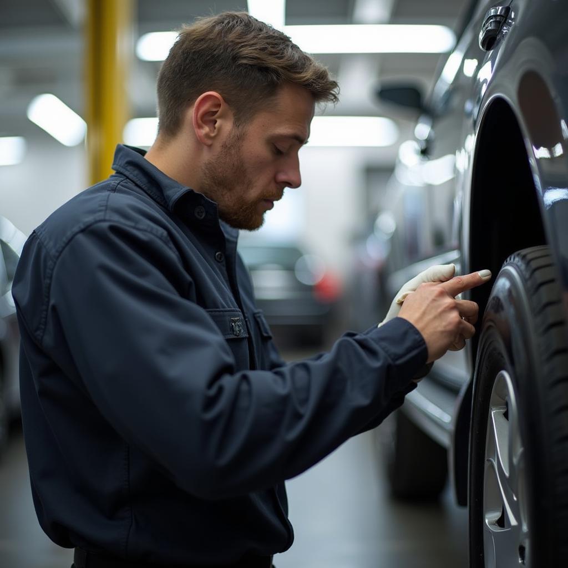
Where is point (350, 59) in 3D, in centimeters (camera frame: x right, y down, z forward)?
(94, -319, 1052)

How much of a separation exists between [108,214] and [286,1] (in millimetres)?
6894

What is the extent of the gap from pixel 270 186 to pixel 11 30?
7.59 metres

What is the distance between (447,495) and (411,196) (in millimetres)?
1513

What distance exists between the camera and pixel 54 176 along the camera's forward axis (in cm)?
1245

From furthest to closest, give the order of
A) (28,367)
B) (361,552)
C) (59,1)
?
(59,1) > (361,552) > (28,367)

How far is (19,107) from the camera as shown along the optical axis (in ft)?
35.9

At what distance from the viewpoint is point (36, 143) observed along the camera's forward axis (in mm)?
12672

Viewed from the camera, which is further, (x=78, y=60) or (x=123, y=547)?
(x=78, y=60)

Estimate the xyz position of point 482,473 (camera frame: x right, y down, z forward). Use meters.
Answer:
(0.36, 0.35, 1.36)

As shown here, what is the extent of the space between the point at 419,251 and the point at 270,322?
20.2ft

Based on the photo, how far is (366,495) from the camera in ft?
11.6

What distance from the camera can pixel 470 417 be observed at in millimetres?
1685

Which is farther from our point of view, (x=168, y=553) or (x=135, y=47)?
(x=135, y=47)

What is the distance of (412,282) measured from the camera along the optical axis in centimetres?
143

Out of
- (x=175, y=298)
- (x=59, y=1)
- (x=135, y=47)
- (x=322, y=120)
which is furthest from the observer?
(x=322, y=120)

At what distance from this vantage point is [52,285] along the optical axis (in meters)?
1.14

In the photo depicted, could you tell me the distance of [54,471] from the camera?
4.25ft

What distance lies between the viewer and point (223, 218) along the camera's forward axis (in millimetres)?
1505

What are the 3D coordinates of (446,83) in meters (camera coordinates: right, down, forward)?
(0.51, -0.63, 2.32)

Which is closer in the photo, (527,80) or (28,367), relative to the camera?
(527,80)

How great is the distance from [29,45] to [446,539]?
7.54m

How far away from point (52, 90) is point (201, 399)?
33.8 ft
